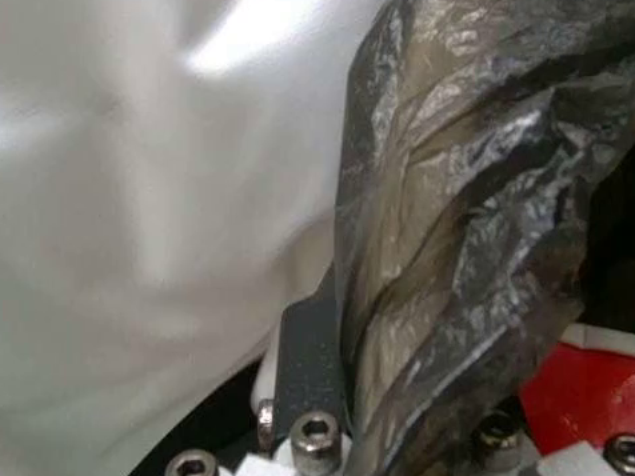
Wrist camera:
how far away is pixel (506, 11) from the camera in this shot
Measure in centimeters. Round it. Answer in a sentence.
The image puts pixel (506, 11) at a depth of 10 centimetres.
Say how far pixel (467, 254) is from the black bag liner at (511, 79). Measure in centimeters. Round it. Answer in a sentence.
The Euclidean distance from pixel (467, 254) to the black bag liner at (511, 79) measures 2 centimetres.
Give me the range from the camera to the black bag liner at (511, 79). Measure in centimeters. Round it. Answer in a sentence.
From where the picture was taken, the black bag liner at (511, 79) is about 10 centimetres away.
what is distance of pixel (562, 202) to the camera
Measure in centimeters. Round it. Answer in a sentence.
The estimated depth of pixel (562, 202) from the camera is 9 centimetres.
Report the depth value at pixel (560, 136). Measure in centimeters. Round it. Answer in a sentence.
The distance from the camera to pixel (560, 136) is 10 centimetres.
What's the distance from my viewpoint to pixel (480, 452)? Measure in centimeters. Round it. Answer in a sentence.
The distance from the camera to pixel (480, 452) is 10 centimetres.
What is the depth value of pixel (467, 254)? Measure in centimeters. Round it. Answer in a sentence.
Pixel (467, 254) lies at roughly 9 centimetres from the camera.
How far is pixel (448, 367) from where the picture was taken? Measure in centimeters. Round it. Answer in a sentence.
Pixel (448, 367) has a depth from the camera of 9 centimetres.
